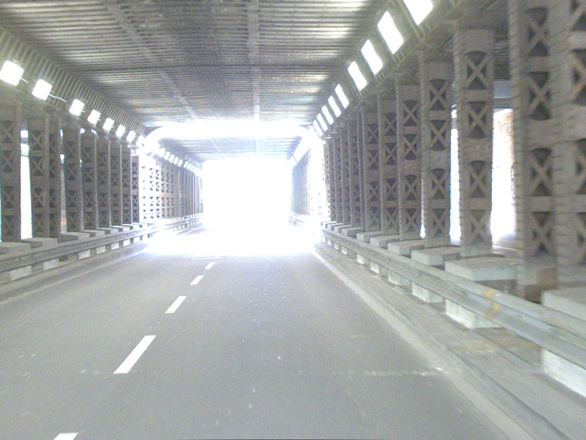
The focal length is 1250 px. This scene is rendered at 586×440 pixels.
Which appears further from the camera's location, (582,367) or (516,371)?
(516,371)

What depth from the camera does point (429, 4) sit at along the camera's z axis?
17050mm

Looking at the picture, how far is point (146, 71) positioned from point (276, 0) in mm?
11001

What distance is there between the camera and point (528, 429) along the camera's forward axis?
8.46 m

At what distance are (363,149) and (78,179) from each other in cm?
779

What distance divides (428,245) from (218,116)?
27.9 m

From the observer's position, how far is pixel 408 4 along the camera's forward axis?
785 inches

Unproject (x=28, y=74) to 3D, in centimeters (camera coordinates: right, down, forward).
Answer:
(-517, -281, 2441)

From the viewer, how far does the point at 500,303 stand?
11.4 m

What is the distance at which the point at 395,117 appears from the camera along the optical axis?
25.6 meters

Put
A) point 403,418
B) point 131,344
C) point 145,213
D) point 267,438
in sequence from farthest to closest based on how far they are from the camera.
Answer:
point 145,213
point 131,344
point 403,418
point 267,438

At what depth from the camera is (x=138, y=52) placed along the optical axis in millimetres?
26847

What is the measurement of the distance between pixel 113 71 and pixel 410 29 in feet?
39.4

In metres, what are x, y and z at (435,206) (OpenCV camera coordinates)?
(2.15, -0.20, 18.96)

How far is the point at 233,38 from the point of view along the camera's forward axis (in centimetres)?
2507

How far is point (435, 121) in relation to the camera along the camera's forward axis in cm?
1879

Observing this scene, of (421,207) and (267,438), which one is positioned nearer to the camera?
(267,438)

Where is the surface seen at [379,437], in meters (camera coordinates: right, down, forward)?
(0.57, 1.41, 8.18)

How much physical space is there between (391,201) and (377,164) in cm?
92

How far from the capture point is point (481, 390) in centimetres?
1040

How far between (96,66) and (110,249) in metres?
8.04

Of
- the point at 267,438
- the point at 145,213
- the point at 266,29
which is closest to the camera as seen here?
the point at 267,438

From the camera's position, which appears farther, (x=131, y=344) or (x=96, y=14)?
(x=96, y=14)
